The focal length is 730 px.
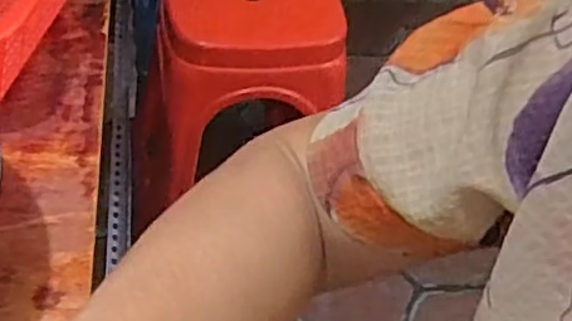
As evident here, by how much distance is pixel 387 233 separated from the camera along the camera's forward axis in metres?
0.317

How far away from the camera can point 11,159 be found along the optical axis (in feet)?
1.658

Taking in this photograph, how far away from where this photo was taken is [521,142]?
0.272m

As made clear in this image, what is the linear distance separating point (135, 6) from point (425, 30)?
1291 mm

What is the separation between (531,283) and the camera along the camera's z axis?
0.279 m

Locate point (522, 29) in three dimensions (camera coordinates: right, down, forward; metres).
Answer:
(0.075, -0.043, 0.265)

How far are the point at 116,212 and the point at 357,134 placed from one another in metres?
0.962

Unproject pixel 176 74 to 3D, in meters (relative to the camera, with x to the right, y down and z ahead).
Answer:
(-0.159, -0.124, 1.045)

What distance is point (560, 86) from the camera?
0.853 ft

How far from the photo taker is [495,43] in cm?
26.8

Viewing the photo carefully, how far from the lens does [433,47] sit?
12.19 inches

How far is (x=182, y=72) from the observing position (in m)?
1.045

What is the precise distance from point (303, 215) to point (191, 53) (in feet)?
2.477

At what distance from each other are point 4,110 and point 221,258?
0.344 metres

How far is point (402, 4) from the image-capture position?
1.873m

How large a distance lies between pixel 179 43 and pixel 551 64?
803 millimetres

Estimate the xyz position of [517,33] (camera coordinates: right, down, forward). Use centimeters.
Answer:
(7.3, -4.2, 26.5)
